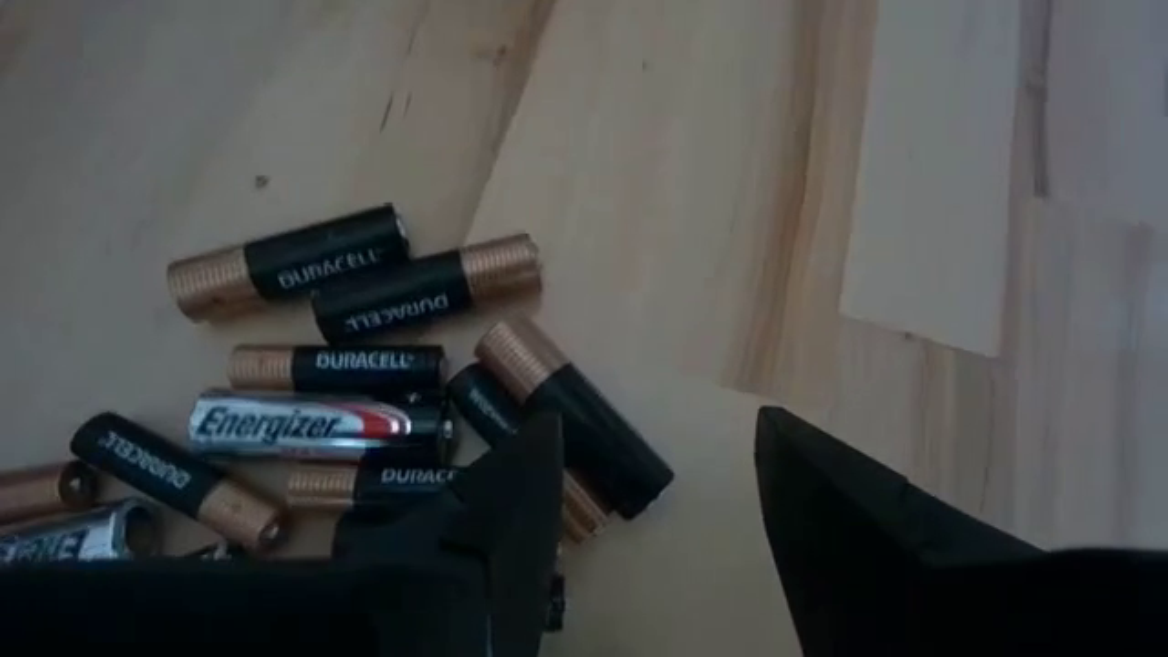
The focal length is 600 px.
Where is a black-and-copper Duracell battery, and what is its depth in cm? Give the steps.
Location: (115, 444)
Opposite edges: (82, 427), (280, 533)
Size in the image = sqrt((280 - 82)**2 + (533 - 427)**2) = 225 px
Actual size ~ 4.4 cm
Distance = focal length * actual size / size in the image = 600 * 4.4 / 225 = 11.7 cm
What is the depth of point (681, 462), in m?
0.131
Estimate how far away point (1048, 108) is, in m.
0.172
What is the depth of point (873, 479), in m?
0.076
